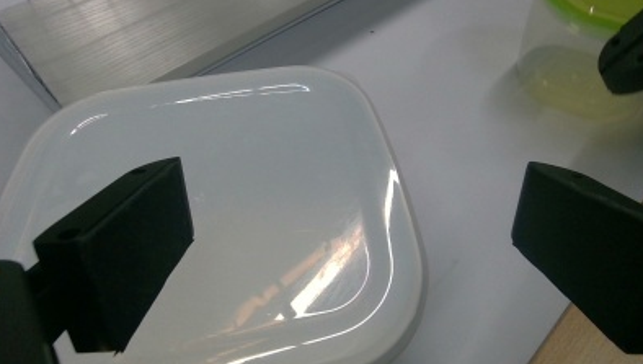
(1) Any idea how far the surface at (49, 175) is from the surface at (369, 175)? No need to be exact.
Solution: 17 cm.
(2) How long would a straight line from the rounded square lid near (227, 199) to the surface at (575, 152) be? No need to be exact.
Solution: 19 cm.
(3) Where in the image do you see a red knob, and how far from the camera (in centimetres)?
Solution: Not found.
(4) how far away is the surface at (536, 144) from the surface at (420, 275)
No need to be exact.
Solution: 11 cm.
